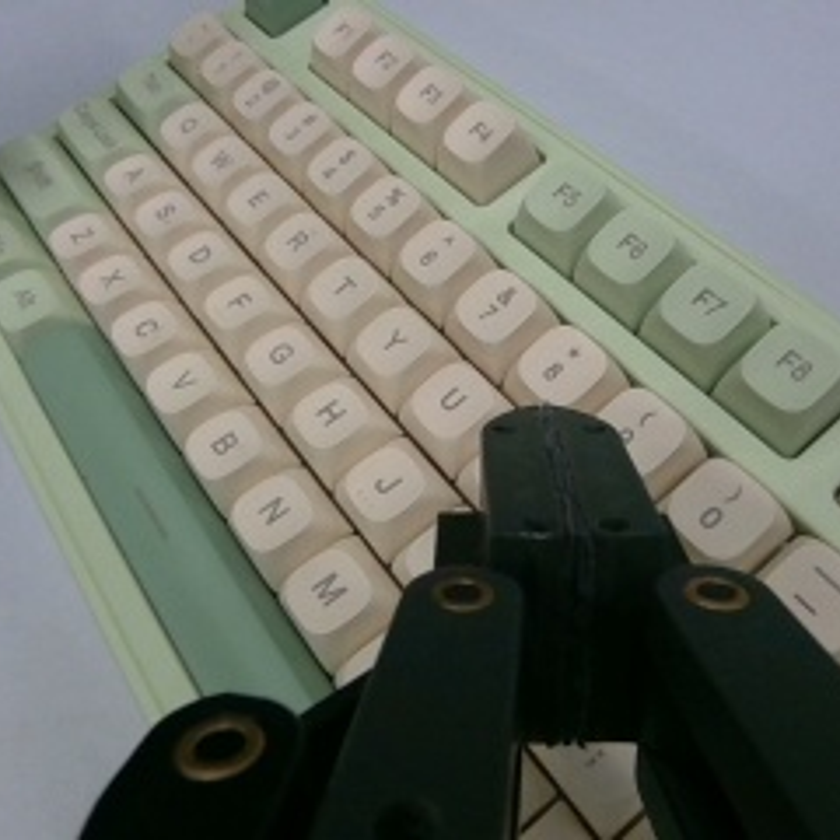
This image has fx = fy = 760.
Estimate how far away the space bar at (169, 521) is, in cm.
14.0
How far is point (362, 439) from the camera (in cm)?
14.3
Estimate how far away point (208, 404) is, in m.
0.15
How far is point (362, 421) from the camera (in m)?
0.14
